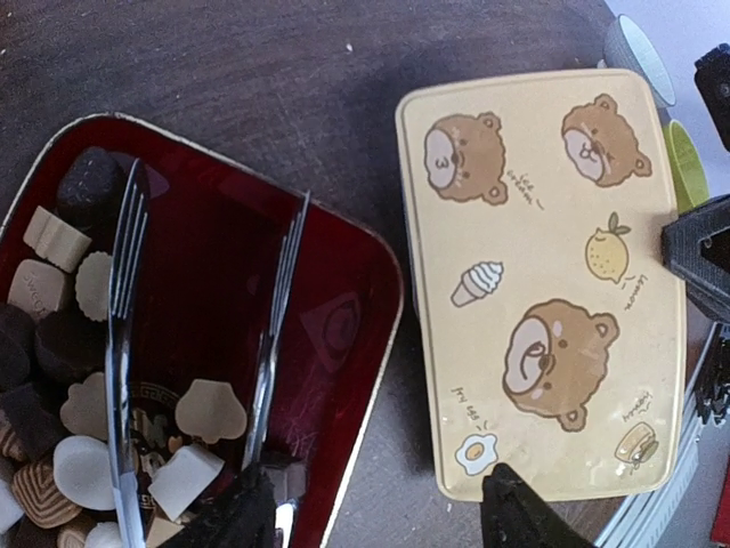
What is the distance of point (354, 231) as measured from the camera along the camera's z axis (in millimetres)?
162

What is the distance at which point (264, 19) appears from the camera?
0.175 metres

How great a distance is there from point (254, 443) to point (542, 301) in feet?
0.399

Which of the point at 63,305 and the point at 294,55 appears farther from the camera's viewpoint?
the point at 294,55

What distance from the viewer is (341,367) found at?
0.550ft

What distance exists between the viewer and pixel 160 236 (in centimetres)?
14.2

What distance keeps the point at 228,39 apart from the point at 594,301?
216 mm

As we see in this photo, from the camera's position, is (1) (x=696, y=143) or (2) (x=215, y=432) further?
(1) (x=696, y=143)

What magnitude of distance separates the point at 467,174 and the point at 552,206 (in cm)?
3.7

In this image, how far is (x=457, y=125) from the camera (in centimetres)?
14.7

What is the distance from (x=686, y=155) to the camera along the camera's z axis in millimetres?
322

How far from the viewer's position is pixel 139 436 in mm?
127

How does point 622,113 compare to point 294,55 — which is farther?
point 294,55

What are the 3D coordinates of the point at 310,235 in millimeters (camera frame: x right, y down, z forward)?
(-28, -22, 166)

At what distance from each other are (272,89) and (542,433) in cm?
20.6

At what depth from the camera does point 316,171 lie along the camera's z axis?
177mm

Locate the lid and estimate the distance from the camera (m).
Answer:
(542, 287), 0.142 m

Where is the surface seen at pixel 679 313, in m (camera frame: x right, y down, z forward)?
(0.124, 0.011, 0.123)
